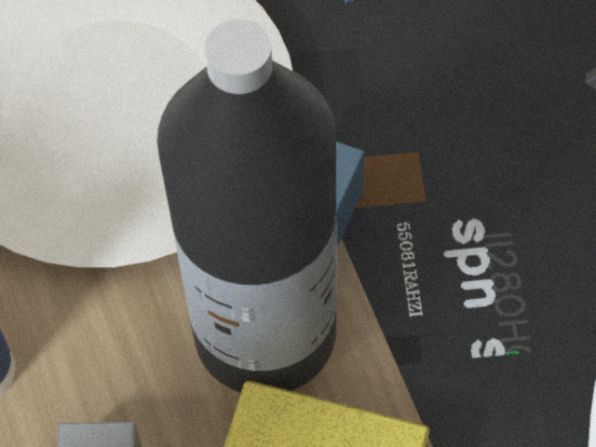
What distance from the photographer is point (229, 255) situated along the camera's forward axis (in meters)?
0.831

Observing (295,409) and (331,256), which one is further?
(295,409)

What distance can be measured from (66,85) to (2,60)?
47mm

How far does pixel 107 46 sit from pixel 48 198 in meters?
0.122

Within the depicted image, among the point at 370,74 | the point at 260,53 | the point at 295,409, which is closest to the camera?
the point at 260,53

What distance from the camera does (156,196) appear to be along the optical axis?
41.54 inches

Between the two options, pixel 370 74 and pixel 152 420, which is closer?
pixel 152 420

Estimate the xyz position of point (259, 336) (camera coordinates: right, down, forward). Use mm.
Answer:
(-21, 63, 917)

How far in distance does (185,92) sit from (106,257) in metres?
0.257

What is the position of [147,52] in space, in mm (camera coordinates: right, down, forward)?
(-101, -115, 1108)

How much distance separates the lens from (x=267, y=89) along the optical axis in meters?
0.756

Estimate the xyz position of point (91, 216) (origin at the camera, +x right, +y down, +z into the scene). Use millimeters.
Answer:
(-131, -4, 1047)

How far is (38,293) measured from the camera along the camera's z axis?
1.031m

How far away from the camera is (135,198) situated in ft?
3.466

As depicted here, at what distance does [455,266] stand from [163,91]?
228 millimetres

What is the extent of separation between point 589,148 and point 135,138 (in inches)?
11.60

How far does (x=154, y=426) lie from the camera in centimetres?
98.9

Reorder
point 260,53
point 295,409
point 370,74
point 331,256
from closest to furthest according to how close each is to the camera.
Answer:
point 260,53, point 331,256, point 295,409, point 370,74

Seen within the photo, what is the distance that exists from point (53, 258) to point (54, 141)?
9.3cm

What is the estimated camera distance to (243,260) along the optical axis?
2.735 feet

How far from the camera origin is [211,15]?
1.112m

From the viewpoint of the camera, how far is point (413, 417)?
0.988 meters
